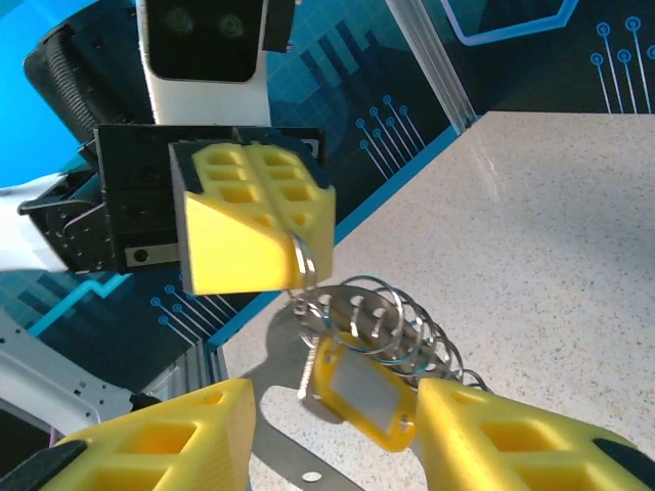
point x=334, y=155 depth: 81.0 cm
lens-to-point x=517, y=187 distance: 58.2 cm
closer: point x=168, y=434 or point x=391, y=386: point x=168, y=434
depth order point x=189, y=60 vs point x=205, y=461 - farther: point x=189, y=60
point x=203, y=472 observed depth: 6.1 cm
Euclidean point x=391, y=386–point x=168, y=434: 7.7 cm
